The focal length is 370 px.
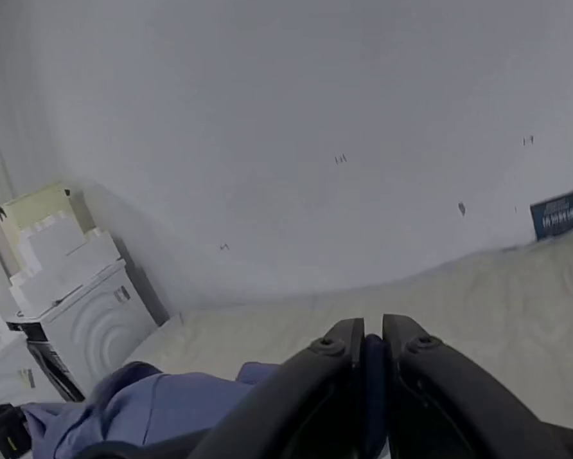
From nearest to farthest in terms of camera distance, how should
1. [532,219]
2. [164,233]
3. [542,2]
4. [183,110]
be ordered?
[542,2] < [532,219] < [183,110] < [164,233]

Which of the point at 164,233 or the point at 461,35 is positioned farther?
the point at 164,233

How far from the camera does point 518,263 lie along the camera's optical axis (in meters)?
0.950

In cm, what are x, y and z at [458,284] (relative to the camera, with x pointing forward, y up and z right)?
(103.0, -18.4, 51.3)

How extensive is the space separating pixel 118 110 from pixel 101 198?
0.531 meters

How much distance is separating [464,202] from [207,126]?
0.993 meters

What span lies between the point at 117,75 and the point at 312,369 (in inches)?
69.61

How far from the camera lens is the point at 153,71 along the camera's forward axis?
1.394 metres

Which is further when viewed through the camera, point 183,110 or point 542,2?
point 183,110

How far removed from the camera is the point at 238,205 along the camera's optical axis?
1.472 m

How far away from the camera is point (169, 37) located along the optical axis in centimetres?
129.9

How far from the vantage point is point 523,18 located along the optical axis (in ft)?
2.537

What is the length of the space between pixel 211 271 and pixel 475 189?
1194mm

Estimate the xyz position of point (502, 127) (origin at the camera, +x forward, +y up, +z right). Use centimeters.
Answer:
(94.1, 29.9, 64.9)

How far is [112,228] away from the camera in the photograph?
6.313 ft

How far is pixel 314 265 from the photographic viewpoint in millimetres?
1437

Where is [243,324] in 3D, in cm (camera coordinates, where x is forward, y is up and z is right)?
(142.6, -37.1, -17.9)

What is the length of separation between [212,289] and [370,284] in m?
0.773

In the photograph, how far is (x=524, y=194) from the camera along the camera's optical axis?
39.12 inches

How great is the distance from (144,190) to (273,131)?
2.551 ft

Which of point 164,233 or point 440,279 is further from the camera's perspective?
point 164,233

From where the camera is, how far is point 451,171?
3.504 ft

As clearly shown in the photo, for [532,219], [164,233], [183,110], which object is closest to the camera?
[532,219]
